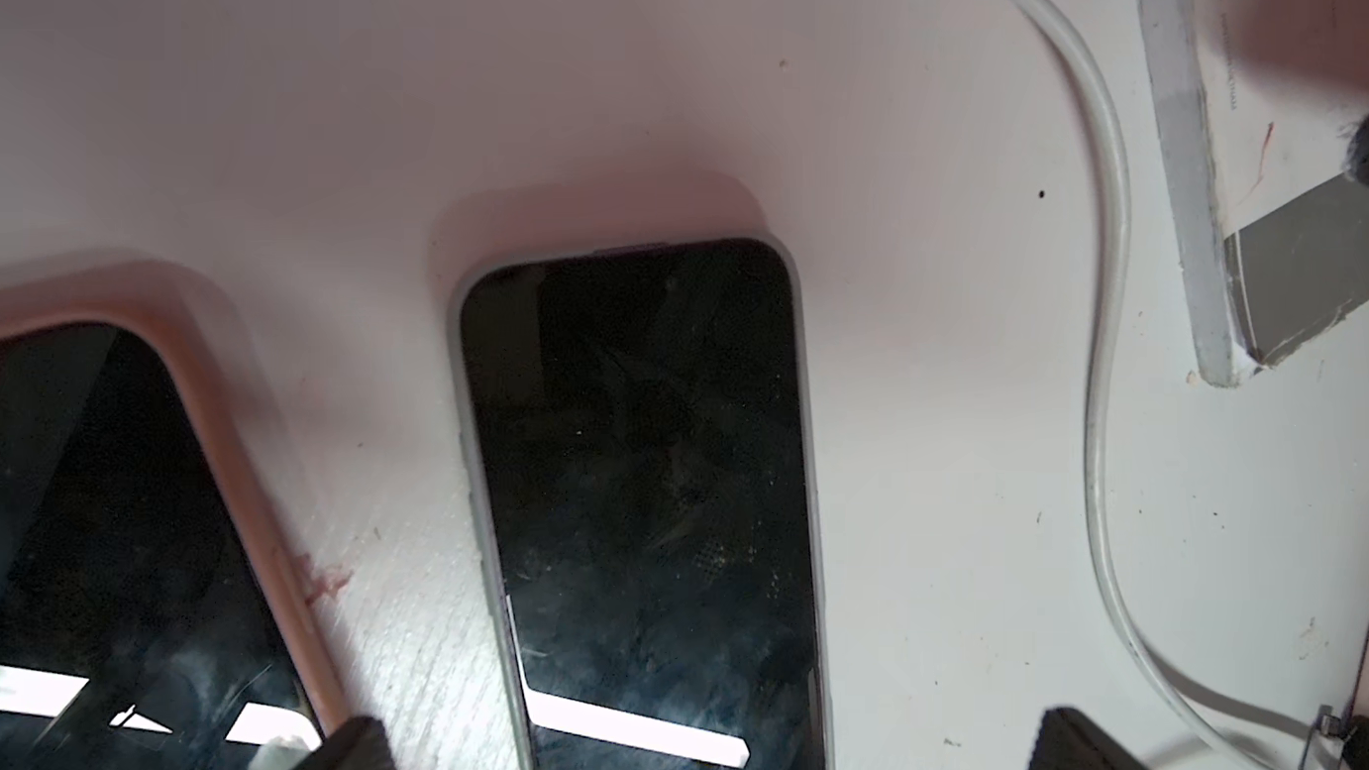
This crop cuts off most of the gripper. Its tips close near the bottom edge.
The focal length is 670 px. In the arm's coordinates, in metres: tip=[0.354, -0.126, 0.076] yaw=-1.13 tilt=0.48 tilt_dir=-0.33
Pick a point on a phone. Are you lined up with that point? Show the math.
Phone: pixel (631, 376)
Spot straight below the gripper: (630, 580)
Error right in the picture: about 0.001 m
Error up in the picture: about 0.042 m
Picture right, in the arm's axes = (cos(yaw), sin(yaw)) = (cos(-1.13), sin(-1.13)) = (0.427, -0.904)
Picture up, in the arm's axes = (-sin(yaw), cos(yaw)) = (0.904, 0.427)
Move = error right * picture right + error up * picture up = 0.001 * (0.427, -0.904) + 0.042 * (0.904, 0.427) = (0.038, 0.017) m
Target = tip + move = (0.354, -0.126) + (0.038, 0.017) = (0.392, -0.109) m
Length of the move = sqrt(0.038^2 + 0.017^2) = 0.042 m
Lined up (within 0.02 m)? 0.042 >= 0.02, so no
